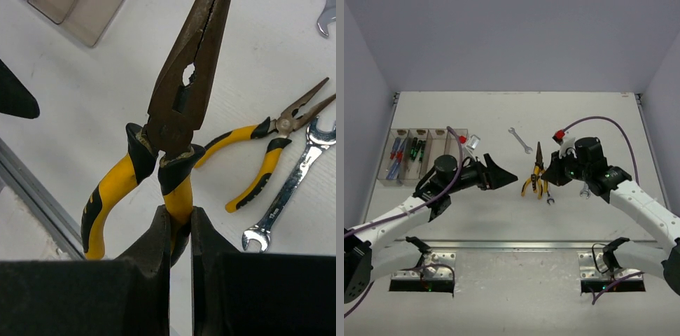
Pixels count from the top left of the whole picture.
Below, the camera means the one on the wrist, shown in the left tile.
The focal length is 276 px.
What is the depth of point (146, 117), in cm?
34.4
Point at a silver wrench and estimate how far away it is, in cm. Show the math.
Position in the image: (292, 187)
Endpoints: (257, 242), (324, 131)
Apparent size = √((324 - 257)² + (242 - 131)²) = 130 px
Actual size ≈ 12.9 cm
Distance from the camera = focal length × actual size / apparent size = 276 × 12.9 / 130 = 27.4 cm
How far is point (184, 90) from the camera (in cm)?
9.8
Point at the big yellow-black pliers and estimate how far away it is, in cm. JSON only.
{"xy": [182, 98], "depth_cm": 10.0}
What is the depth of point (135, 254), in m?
0.083
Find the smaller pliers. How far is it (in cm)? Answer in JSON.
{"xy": [269, 164], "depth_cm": 27.5}
